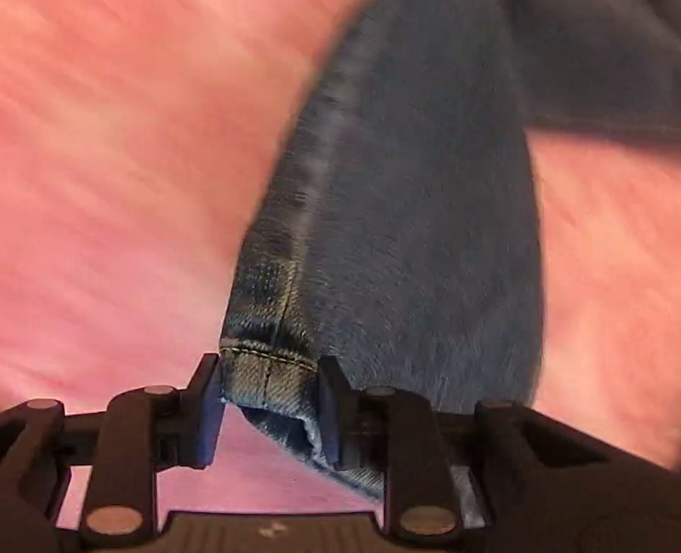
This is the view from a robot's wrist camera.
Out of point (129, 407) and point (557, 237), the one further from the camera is point (557, 237).
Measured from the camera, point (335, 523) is 6.5 cm away.
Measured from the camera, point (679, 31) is 39.0 cm away.
